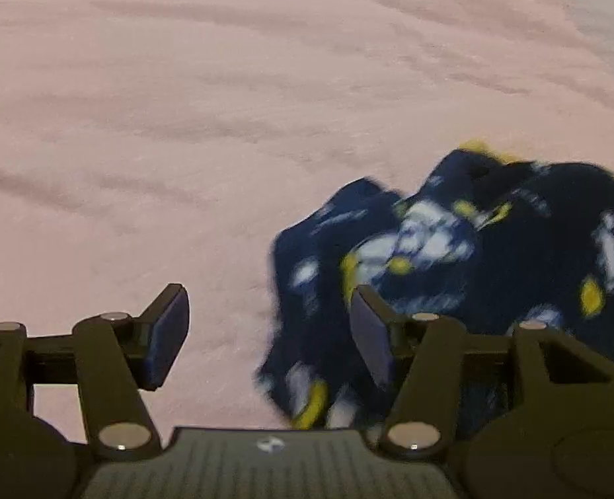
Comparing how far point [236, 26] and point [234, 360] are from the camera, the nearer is point [234, 360].
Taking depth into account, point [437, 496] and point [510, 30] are 54 centimetres apart.
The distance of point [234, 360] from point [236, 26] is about 34 centimetres.
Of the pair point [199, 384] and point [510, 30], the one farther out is point [510, 30].
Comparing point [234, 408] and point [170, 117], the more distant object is point [170, 117].
